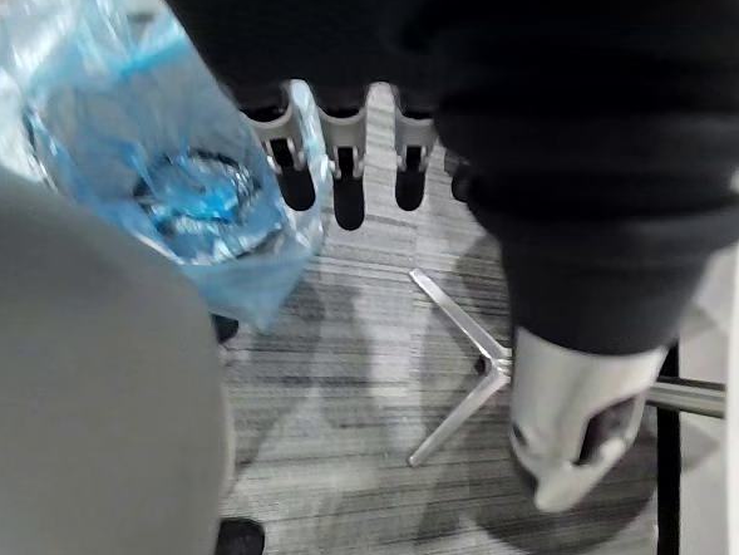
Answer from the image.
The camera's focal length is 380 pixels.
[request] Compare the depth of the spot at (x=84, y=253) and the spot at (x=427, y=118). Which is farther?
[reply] The spot at (x=84, y=253) is further away.
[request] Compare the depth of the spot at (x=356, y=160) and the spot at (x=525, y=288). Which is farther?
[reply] The spot at (x=356, y=160) is further away.
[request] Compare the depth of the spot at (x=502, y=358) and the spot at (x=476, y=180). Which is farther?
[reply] The spot at (x=502, y=358) is further away.
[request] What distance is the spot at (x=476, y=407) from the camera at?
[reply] 65.7 cm from the camera.
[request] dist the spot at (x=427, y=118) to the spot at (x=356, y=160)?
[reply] Close to 3.3 cm.
